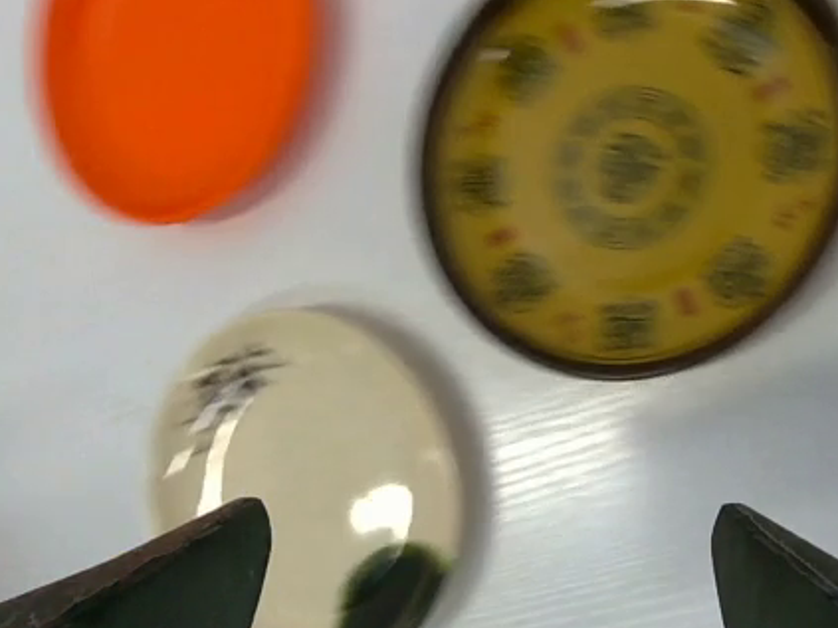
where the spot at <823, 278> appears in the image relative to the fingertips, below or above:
above
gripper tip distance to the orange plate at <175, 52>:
0.299 meters
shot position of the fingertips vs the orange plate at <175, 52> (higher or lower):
lower
